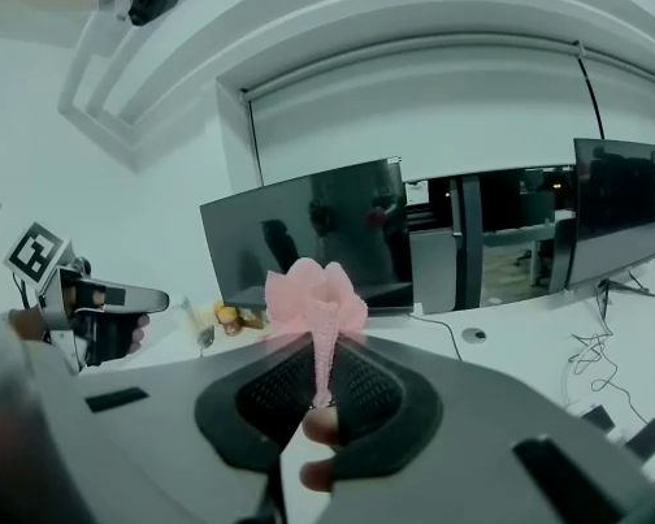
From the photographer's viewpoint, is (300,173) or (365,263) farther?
(300,173)

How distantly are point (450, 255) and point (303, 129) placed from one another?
759 millimetres

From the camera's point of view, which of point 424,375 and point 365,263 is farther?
point 365,263

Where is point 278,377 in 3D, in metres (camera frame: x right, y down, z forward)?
(-0.020, 0.049, 0.077)

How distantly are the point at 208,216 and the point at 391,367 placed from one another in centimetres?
66.8

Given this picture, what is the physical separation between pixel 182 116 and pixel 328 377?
1.186 metres

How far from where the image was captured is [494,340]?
0.412 m

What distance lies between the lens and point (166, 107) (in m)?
0.678

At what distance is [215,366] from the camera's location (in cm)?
6.6

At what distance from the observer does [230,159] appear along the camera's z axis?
70.0 centimetres

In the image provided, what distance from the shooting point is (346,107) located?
664 mm

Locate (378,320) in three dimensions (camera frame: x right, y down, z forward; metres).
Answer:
(0.164, 0.190, 0.623)

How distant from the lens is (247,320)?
70.4cm

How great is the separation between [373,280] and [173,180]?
1.060 meters

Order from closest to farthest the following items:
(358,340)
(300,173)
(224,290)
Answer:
(358,340), (224,290), (300,173)

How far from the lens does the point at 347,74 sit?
0.611 meters

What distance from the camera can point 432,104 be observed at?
0.570 m
